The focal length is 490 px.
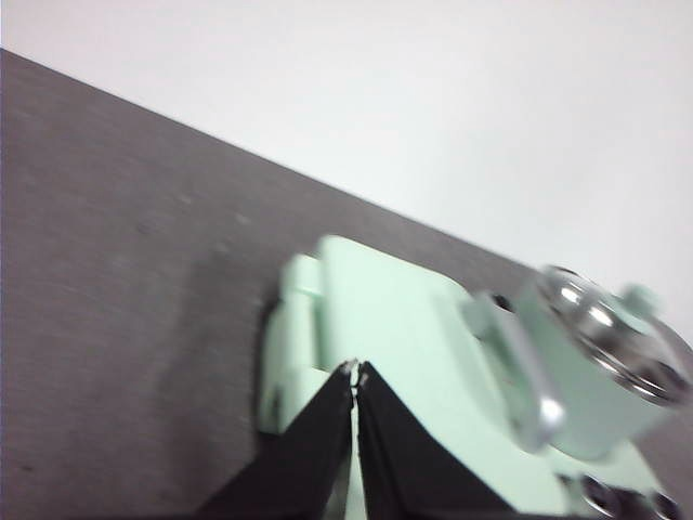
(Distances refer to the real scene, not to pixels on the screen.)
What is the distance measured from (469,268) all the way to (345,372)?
0.666 metres

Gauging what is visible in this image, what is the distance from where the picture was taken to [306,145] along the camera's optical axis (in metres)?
0.721

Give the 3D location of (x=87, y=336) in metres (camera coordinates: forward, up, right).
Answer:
(0.344, -0.053, -0.186)

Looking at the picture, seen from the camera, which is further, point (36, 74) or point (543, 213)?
point (543, 213)

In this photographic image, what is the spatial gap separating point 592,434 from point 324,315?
0.243 meters

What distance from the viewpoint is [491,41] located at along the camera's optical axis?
0.669 m

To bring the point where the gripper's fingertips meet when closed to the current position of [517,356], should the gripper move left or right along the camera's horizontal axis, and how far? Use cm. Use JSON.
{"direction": "right", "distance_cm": 12.0}

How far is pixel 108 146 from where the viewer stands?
1.785 ft

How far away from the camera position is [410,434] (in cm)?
8.5

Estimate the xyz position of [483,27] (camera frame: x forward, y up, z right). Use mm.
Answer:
(657, 310, 171)

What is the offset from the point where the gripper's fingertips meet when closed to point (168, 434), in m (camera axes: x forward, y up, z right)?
(0.195, -0.083, -0.121)

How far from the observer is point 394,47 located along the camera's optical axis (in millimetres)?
656

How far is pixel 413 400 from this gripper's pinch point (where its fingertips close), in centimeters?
21.3

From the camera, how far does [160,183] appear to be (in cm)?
53.6

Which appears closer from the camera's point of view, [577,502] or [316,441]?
[316,441]

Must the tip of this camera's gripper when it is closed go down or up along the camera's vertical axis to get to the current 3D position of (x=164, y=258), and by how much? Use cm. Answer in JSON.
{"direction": "up", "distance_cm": 3.2}

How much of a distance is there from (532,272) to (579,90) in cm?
31.1

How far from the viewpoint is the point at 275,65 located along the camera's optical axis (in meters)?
0.648

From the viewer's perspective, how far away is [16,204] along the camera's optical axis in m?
0.408

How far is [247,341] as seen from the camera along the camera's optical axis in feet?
1.358

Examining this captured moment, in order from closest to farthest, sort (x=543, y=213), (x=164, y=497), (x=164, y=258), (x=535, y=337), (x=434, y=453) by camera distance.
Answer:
(x=434, y=453) < (x=164, y=497) < (x=535, y=337) < (x=164, y=258) < (x=543, y=213)

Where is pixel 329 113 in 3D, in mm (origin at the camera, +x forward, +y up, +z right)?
(697, 209, -36)

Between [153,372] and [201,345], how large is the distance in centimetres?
4.7

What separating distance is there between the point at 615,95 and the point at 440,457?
812 mm

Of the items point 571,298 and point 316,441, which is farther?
point 571,298

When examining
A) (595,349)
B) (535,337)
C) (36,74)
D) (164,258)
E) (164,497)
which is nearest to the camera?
(164,497)

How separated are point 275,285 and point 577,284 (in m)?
0.299
